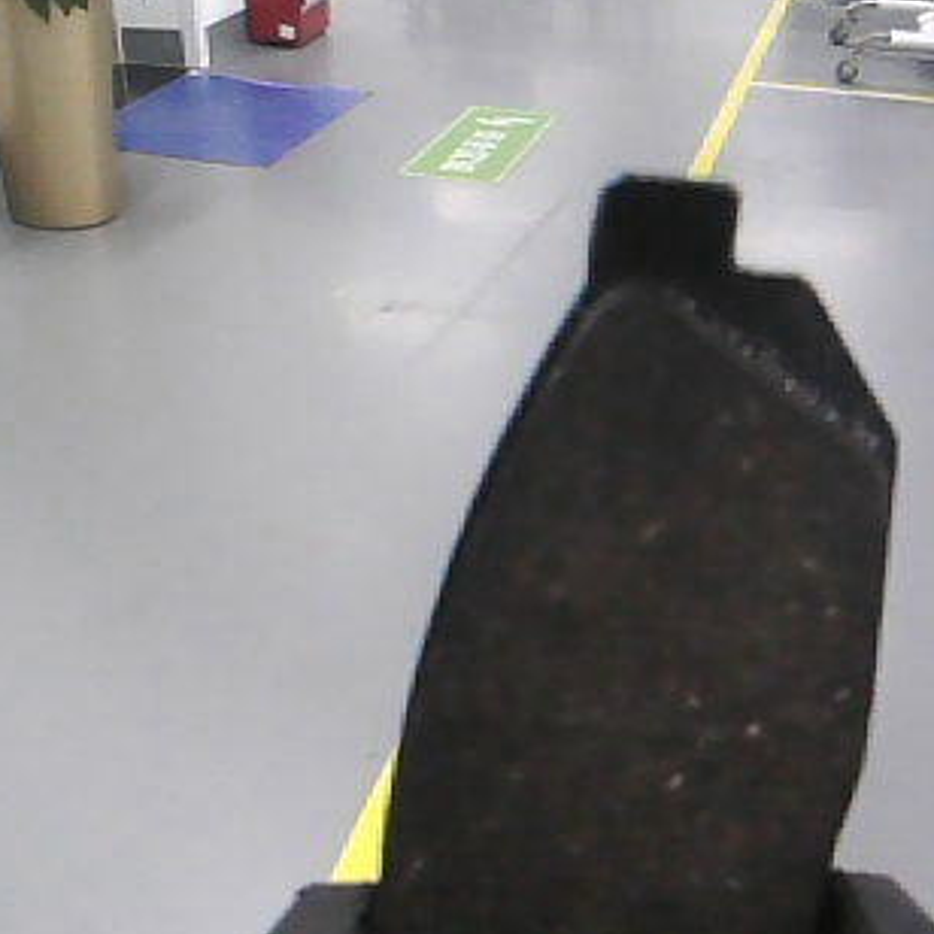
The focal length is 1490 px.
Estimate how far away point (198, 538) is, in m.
2.266
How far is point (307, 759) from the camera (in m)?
1.822
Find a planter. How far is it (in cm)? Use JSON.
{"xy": [40, 65], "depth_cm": 323.1}
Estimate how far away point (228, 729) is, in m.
1.866
